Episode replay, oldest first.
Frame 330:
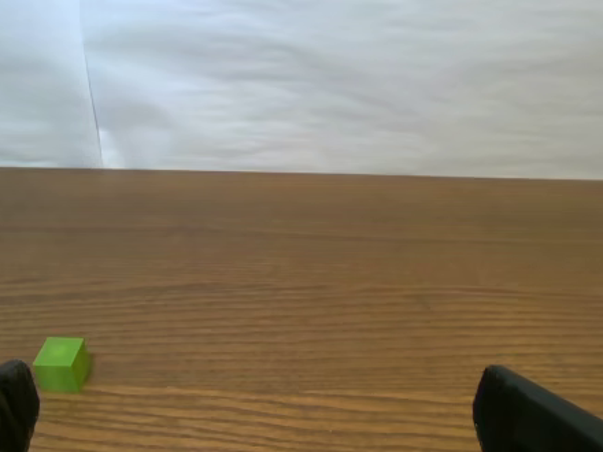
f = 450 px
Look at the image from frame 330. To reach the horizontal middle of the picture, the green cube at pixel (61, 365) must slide right.
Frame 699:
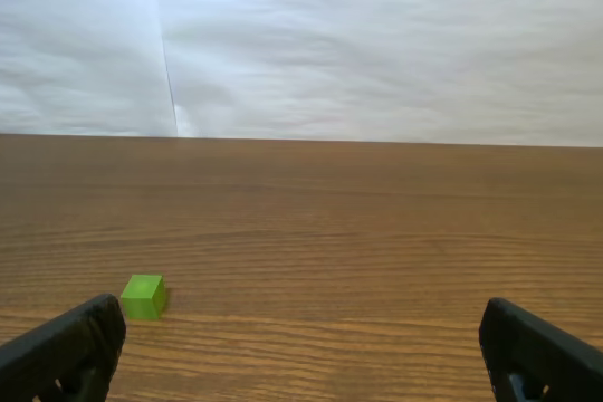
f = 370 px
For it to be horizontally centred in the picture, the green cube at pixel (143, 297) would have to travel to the right.
